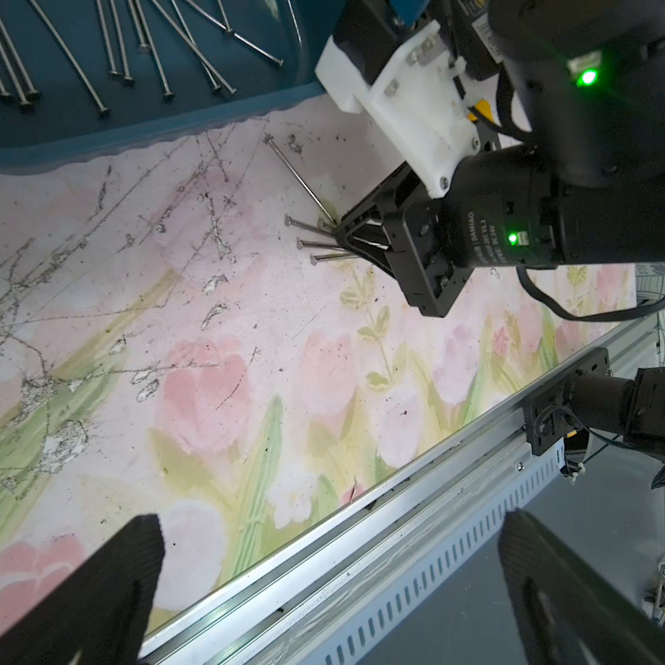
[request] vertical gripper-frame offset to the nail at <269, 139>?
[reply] 7.8 centimeters up.
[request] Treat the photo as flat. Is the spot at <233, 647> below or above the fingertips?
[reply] Below.
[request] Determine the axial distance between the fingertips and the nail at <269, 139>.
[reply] Roughly 22.3 centimeters.
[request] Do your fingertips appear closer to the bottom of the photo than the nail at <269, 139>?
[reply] Yes.
